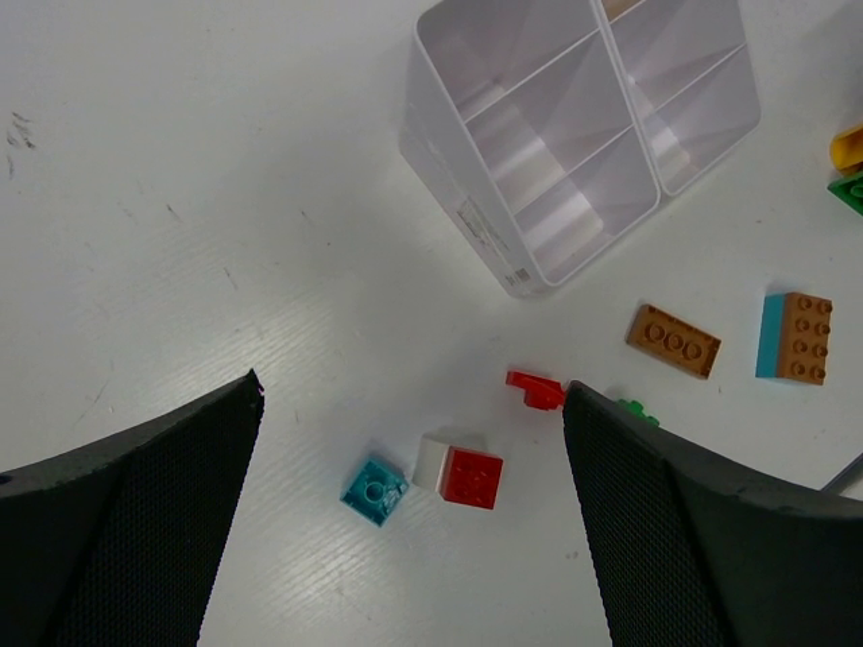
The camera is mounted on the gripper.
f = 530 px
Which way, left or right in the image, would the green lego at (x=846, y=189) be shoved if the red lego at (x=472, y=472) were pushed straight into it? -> right
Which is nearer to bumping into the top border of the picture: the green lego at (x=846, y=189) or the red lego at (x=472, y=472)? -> the green lego
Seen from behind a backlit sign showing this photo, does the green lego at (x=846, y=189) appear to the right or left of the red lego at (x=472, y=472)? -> left
